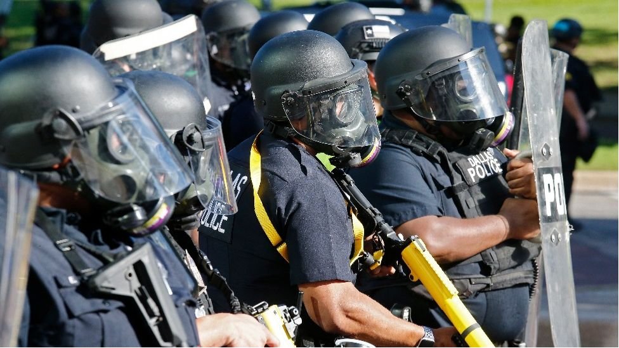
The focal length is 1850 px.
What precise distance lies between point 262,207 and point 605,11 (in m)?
43.5

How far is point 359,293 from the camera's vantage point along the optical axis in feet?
20.7

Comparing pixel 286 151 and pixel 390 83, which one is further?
pixel 390 83

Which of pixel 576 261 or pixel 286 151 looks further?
pixel 576 261

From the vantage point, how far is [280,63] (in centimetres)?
675

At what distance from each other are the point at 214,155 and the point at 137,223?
142 centimetres

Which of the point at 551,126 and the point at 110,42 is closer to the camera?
the point at 551,126

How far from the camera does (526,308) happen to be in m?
7.92

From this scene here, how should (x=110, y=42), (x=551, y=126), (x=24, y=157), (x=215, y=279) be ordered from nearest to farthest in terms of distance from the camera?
(x=24, y=157) < (x=215, y=279) < (x=551, y=126) < (x=110, y=42)

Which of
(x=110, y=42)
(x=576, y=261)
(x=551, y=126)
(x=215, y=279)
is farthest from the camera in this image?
(x=576, y=261)

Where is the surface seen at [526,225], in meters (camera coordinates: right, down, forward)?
(0.90, 0.21, 7.67)

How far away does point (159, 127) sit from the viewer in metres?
5.14

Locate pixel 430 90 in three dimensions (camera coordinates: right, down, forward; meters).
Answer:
(0.52, -0.36, 7.95)

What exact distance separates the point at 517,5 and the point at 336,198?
45.2 meters

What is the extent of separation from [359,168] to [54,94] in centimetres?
318

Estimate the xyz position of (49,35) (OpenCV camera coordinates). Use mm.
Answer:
(-3633, -1943, 25922)

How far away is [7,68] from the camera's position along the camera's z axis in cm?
470

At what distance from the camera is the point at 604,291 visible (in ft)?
49.1

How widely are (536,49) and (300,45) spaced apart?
1447mm

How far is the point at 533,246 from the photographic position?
7937 millimetres

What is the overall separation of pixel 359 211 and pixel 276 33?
489cm

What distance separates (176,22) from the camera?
1001 cm

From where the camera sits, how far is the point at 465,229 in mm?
7391
